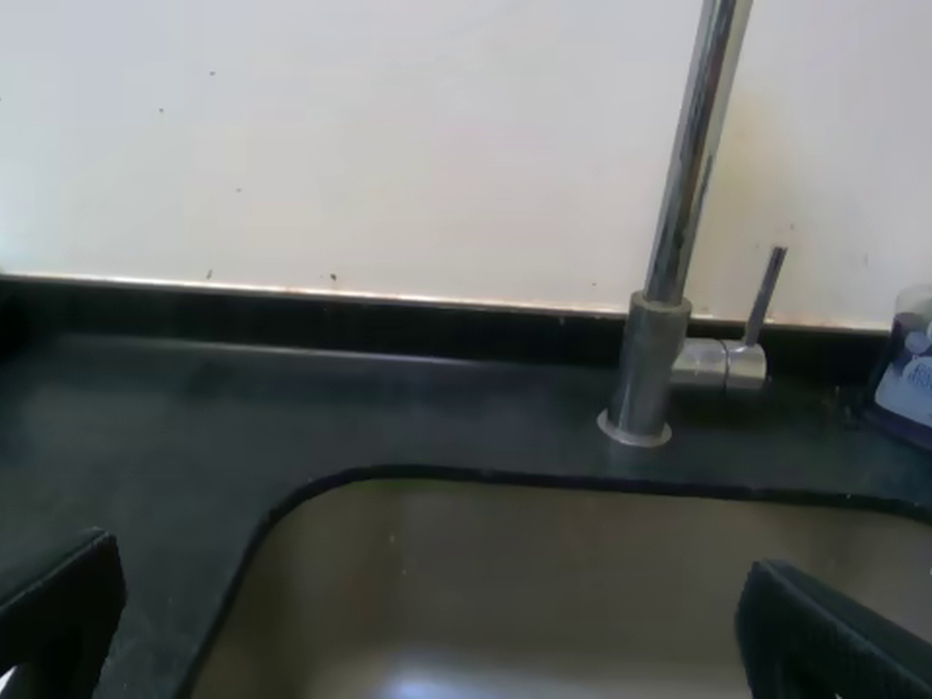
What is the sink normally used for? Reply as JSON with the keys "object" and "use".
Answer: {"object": "sink", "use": "washing dishes, hands or food"}
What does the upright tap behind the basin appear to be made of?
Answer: It appears to be made of shiny silver metal.
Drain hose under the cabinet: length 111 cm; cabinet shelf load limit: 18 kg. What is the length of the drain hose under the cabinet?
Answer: The drain hose is 111 cm long.
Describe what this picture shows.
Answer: A kitchen sink set in a dark countertop against a white wall, with a tall tap behind it, part of a bottle or container at the right edge and dark gripper fingers at the bottom corners.
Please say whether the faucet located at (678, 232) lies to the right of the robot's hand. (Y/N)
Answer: Y
